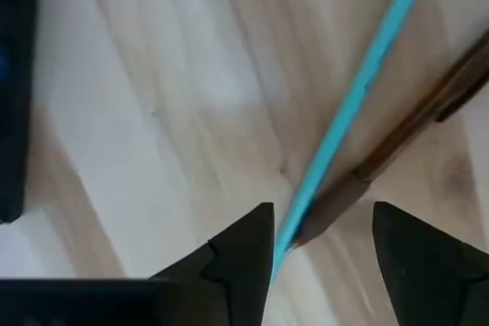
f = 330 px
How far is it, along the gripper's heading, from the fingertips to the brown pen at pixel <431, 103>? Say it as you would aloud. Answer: thirty-nine millimetres
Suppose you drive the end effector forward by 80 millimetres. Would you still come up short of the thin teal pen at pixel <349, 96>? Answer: no
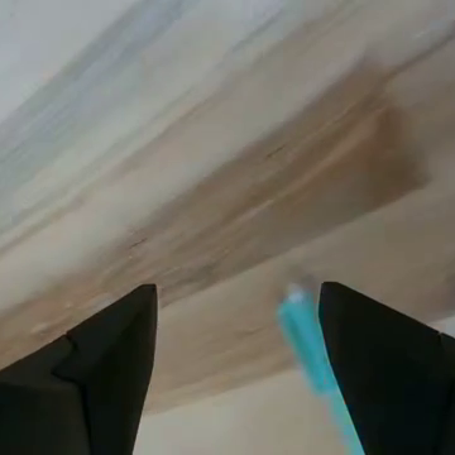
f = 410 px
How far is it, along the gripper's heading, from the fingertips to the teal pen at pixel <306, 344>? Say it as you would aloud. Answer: twenty-five millimetres
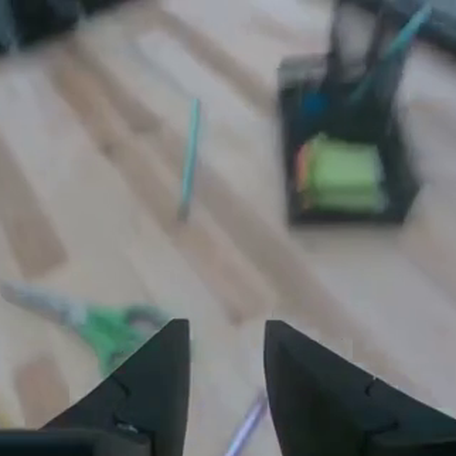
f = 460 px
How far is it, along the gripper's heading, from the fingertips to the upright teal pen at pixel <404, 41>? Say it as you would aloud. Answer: three hundred thirty-three millimetres
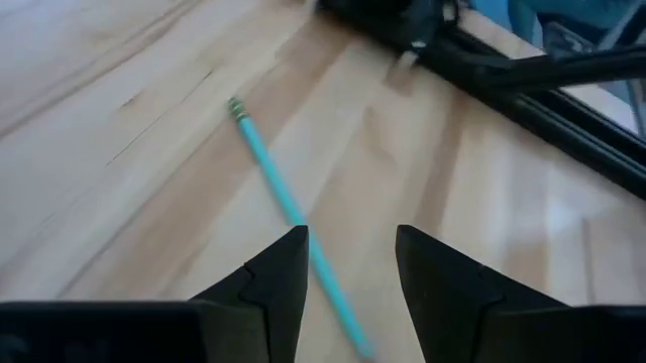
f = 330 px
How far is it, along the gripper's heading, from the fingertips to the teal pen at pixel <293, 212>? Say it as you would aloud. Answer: eighty-six millimetres
